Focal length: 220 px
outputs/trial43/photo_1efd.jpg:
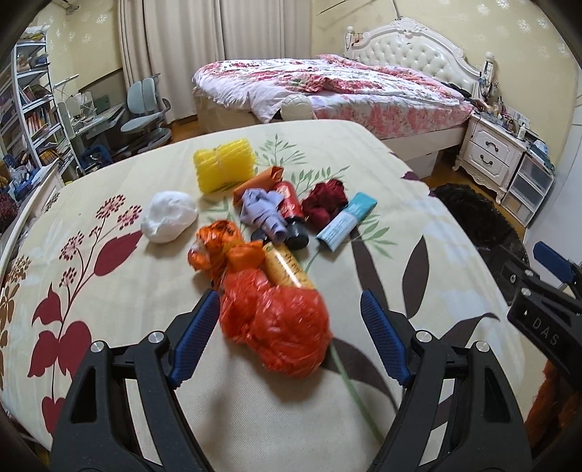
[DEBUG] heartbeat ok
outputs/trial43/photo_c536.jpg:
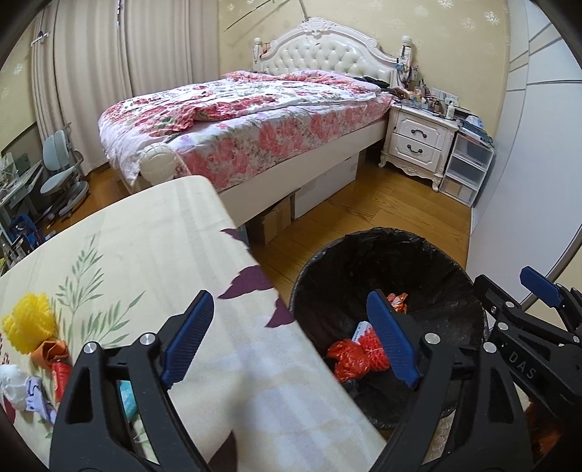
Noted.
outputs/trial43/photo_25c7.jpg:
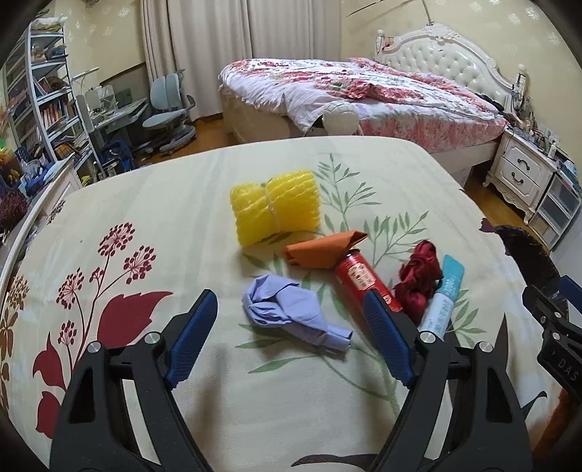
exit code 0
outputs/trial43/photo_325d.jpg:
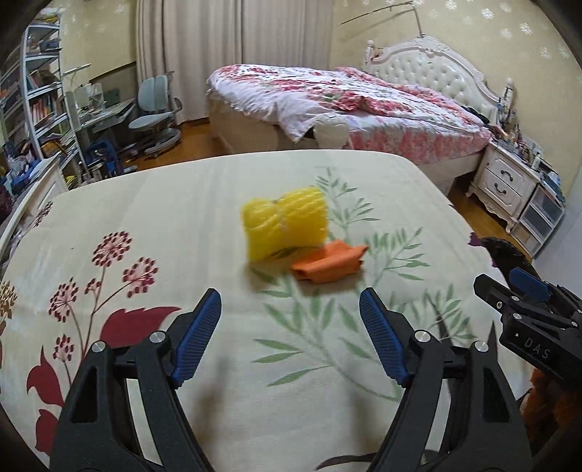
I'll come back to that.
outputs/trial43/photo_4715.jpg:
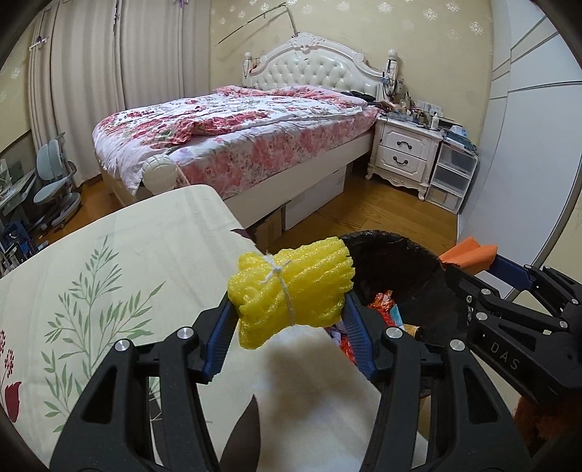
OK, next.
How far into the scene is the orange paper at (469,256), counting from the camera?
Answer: Around 13.3cm
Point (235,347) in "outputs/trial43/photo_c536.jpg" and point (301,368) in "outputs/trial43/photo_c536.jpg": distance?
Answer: Around 4.7cm
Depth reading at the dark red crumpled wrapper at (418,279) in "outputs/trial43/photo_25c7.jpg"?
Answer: Around 12.7cm
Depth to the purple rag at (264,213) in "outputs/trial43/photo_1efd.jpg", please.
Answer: Around 17.3cm
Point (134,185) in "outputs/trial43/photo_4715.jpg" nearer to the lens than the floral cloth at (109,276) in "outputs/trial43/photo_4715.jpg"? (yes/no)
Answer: No
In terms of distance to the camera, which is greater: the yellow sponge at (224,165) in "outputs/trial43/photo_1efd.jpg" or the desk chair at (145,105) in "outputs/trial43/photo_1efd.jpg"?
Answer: The desk chair
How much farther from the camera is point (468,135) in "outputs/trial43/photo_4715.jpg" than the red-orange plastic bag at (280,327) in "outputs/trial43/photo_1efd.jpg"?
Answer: 123.7cm
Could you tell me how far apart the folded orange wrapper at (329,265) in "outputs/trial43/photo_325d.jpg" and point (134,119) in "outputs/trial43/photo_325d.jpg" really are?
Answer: Around 273.2cm
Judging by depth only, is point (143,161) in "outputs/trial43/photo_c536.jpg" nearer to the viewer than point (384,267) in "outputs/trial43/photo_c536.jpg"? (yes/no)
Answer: No
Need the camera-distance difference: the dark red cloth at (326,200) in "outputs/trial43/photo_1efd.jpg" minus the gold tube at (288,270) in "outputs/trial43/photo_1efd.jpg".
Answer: Around 5.3cm
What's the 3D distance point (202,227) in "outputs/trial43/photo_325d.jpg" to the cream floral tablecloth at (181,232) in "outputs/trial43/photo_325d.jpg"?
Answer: Around 2.2cm
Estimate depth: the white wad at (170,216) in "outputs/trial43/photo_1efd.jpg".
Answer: Around 17.6cm
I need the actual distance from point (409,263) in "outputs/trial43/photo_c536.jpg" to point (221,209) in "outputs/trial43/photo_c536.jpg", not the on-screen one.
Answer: Around 28.6cm
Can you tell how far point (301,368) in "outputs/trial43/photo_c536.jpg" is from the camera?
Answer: Around 13.1cm
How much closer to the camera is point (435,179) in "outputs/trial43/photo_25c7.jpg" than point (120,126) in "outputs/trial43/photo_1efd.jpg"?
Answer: 154.5cm
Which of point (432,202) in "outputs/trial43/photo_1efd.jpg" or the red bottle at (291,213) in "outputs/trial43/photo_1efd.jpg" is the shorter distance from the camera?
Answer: The red bottle at (291,213) in "outputs/trial43/photo_1efd.jpg"
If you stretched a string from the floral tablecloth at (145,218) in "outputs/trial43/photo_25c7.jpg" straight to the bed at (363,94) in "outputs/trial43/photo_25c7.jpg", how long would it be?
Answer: Around 64.8cm
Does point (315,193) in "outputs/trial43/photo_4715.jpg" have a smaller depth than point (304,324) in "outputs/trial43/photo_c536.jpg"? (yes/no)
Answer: No
